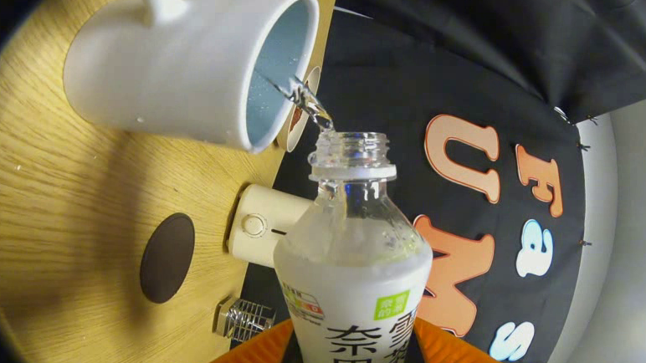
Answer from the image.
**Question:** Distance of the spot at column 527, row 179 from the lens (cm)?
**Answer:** 82.5 centimetres

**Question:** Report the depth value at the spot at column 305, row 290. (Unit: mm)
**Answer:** 82 millimetres

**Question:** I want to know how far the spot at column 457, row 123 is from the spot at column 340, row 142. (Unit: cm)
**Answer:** 89.0 centimetres

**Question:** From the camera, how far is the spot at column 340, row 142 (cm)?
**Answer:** 9.2 centimetres

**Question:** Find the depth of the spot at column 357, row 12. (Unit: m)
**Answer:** 0.877 metres

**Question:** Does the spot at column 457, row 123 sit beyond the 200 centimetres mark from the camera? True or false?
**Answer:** false

